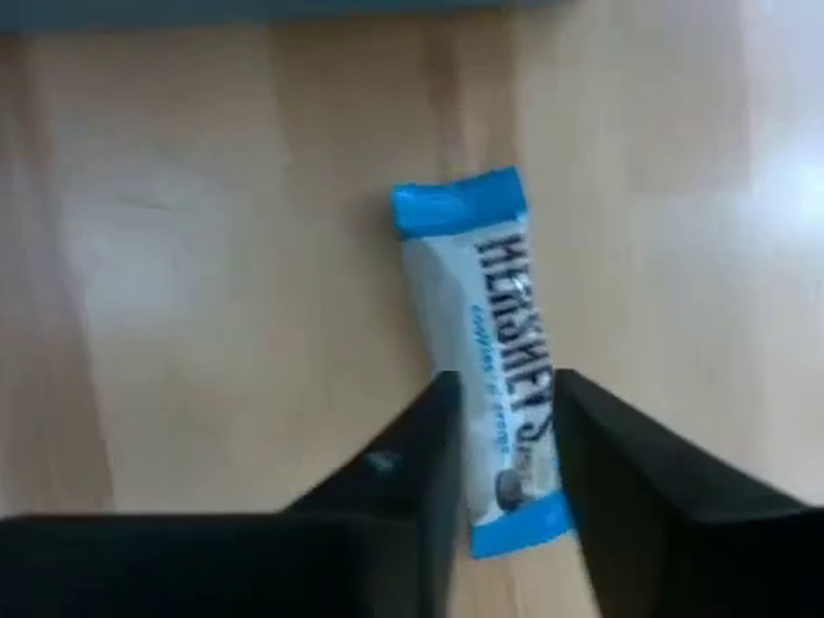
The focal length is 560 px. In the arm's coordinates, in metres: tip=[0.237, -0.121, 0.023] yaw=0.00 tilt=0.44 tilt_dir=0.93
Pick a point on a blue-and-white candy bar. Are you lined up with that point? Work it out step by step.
Blue-and-white candy bar: pixel (488, 344)
Going straight down, the gripper lands at: (488, 385)
Error right in the image ≈ 0.000 m
Error up in the image ≈ 0.010 m
Image right, in the arm's axes = (cos(yaw), sin(yaw)) = (cos(0.00), sin(0.00)) = (1.000, 0.000)
Image up, in the arm's axes = (-sin(yaw), cos(yaw)) = (0.000, 1.000)
Move = error right × image right + error up × image up = 0.000 × (1.000, 0.000) + 0.010 × (0.000, 1.000) = (0.000, 0.010) m
New position = tip + move = (0.237, -0.121) + (0.000, 0.010) = (0.237, -0.111) m
Distance to move = √(0.000² + 0.010²) = 0.010 m
Lined up (within 0.02 m)? 0.010 < 0.02, so yes
